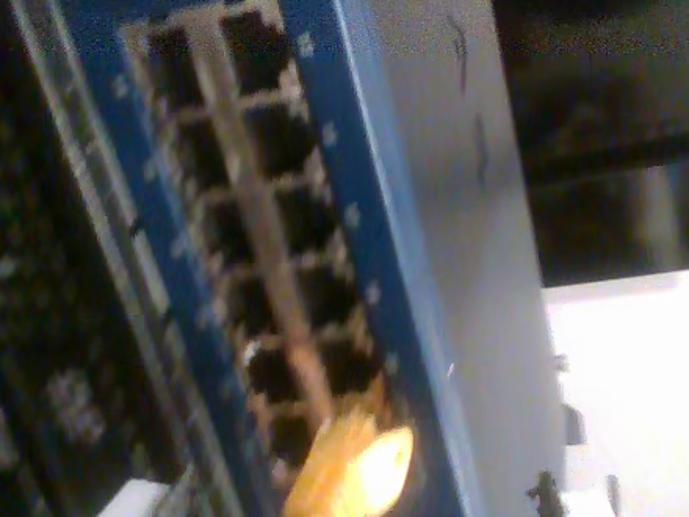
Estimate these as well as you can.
1. How far apart are pixel [243, 54] and pixel [634, 378] in real space, point to point? In cm, please. Leave out the unit.
167.2
2. How far apart are the blue switch at [384, 226] and pixel [180, 354] in real space, point to point? In cm, please. Leave out the unit.
4.5
3. How far apart are pixel [384, 232] and pixel [133, 422] in real space, point to point? In cm, please. Leave out the unit.
5.6
4. How far apart are pixel [406, 86] and pixel [105, 279] in real space, point to point? In cm, please. Leave out the unit.
6.5
5. Checking: how far is the blue switch at [384, 226] from my camera right now? In cm, please. Leave out the unit.
15.6
6. Pixel [243, 54] is less than 6.8 cm from camera, true?
no
